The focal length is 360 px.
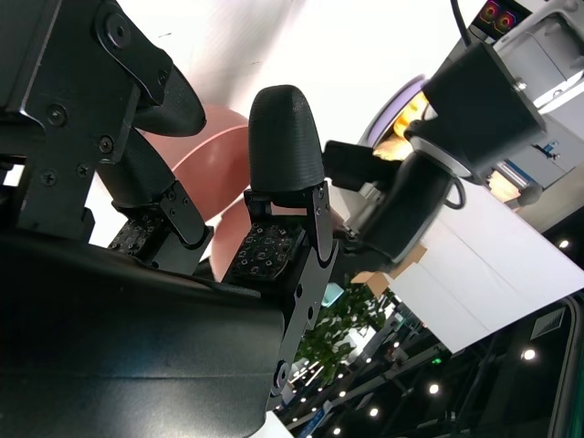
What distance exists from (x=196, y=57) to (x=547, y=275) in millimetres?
2282

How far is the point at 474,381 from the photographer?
386.5 centimetres

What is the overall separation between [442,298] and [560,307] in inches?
86.56

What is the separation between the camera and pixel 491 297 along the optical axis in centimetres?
218.9

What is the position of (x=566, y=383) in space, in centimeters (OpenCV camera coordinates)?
(218.1, 130.2, 285.4)

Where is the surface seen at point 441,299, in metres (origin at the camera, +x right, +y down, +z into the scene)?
(0.978, 0.521, 2.390)

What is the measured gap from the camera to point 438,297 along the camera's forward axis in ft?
7.875

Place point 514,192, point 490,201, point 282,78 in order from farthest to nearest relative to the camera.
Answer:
point 514,192 → point 490,201 → point 282,78

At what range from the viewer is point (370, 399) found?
4.769 meters

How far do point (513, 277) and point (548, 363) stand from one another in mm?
1903

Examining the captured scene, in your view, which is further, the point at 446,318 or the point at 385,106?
the point at 446,318

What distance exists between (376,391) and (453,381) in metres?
1.031

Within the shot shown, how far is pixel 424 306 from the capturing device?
248.3 centimetres

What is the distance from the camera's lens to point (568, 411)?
8.836 feet

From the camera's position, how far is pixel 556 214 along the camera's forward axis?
12.313 ft

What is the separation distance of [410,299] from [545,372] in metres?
1.840

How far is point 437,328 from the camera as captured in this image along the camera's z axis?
249.1 centimetres

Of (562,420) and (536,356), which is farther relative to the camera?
(536,356)

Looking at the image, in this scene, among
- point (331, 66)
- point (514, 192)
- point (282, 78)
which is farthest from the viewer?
point (514, 192)

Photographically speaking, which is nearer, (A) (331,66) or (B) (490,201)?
(A) (331,66)

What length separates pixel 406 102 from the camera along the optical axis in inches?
26.09

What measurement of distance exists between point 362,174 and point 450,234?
2.111 meters

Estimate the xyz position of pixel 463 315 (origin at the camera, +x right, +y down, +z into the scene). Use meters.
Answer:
(1.104, 0.614, 2.342)
